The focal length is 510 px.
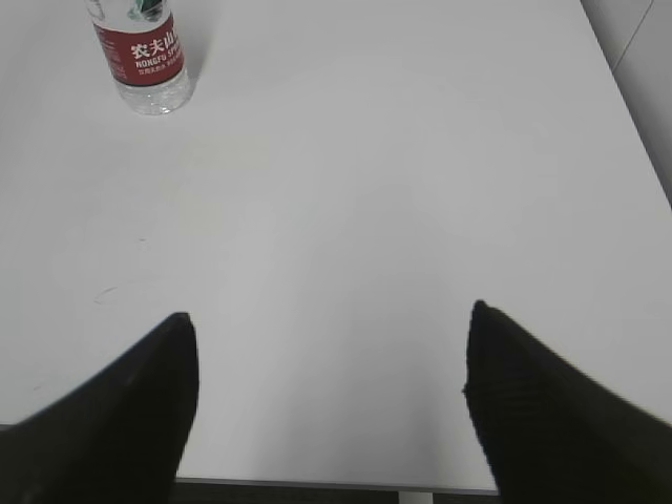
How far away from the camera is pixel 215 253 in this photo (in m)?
0.39

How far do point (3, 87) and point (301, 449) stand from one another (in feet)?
1.44

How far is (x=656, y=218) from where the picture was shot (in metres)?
0.43

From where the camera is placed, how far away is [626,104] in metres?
0.56

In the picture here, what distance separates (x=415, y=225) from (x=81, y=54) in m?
0.38

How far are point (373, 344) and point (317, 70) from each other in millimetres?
302

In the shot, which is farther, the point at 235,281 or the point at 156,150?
the point at 156,150

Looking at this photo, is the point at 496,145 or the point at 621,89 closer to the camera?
the point at 496,145

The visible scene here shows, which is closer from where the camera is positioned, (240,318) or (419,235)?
(240,318)

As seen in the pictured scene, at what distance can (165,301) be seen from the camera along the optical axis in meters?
0.37

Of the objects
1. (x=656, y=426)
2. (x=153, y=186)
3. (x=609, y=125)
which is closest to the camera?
(x=656, y=426)

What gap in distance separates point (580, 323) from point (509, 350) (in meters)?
0.31

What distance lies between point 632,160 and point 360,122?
0.25m

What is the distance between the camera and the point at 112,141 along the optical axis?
0.46 metres

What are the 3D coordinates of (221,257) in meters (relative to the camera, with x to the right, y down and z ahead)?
(-0.089, 0.019, 0.393)

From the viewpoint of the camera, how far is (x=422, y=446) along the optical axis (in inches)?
12.55

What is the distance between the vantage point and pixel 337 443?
0.32 metres

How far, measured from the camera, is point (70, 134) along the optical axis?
0.46 m

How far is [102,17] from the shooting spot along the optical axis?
15.56 inches

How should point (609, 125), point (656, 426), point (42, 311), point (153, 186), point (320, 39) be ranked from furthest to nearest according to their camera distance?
point (320, 39) > point (609, 125) > point (153, 186) > point (42, 311) > point (656, 426)

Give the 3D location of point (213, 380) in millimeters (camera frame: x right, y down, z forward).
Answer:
(-81, 96, 337)

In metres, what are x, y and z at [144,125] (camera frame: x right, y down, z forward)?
(-0.177, -0.098, 0.472)

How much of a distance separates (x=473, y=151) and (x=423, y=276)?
145 millimetres
